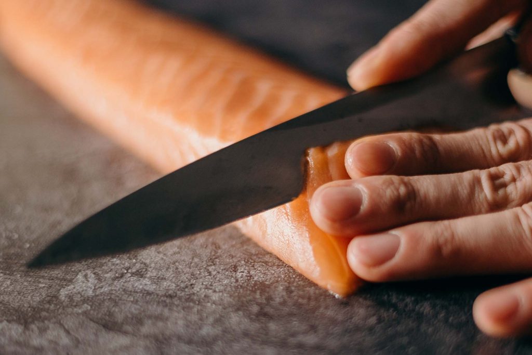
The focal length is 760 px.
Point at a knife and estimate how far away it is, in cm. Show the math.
Pixel: (285, 158)
Opposite edges: (31, 262), (512, 65)
Apparent size = sqrt((512 - 31)^2 + (262 - 65)^2) = 520 px
True size: about 17.0 cm
Depth = focal length * true size / apparent size = 760 * 17.0 / 520 = 24.8 cm
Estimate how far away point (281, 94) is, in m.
0.300
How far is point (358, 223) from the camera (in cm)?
23.1
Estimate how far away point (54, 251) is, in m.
0.235
